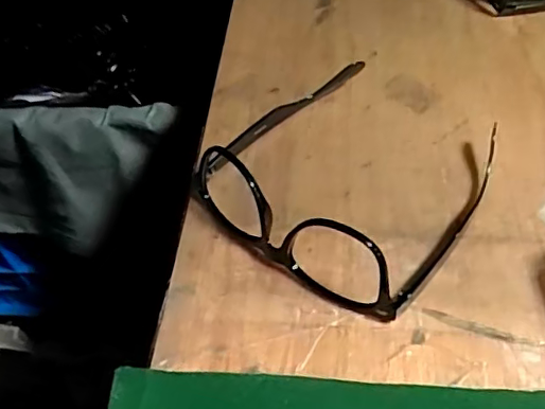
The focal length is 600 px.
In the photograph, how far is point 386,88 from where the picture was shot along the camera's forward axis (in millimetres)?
432

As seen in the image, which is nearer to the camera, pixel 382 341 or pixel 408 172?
pixel 382 341

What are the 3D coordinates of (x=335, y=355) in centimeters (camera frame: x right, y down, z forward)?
(3.2, 7.6, 31.0)

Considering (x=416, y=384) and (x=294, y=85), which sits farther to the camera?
(x=294, y=85)

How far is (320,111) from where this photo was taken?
1.387ft

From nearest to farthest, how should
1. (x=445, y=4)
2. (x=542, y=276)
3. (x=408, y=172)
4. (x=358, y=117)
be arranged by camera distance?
(x=542, y=276) < (x=408, y=172) < (x=358, y=117) < (x=445, y=4)

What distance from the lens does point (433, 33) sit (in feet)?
1.527

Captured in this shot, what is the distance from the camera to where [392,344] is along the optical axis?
310 mm

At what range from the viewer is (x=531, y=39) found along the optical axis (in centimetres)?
45.4

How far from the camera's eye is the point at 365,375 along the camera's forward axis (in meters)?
0.301

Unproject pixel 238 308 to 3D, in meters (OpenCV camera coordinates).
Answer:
(-0.018, 0.055, 0.327)

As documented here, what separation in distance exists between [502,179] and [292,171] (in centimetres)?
13.4

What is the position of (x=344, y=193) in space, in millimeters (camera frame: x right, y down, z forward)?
(44, -7, 369)

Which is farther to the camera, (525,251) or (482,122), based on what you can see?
(482,122)

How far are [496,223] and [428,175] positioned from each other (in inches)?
2.04

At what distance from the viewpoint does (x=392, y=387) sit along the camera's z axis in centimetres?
29.6

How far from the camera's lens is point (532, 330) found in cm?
31.0

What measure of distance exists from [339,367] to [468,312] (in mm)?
75

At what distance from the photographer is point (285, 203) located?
370 mm

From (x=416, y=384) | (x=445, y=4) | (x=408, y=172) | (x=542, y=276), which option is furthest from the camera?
(x=445, y=4)

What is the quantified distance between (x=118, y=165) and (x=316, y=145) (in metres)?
0.239

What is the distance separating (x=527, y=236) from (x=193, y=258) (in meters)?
0.194

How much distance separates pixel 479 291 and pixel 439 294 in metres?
0.023
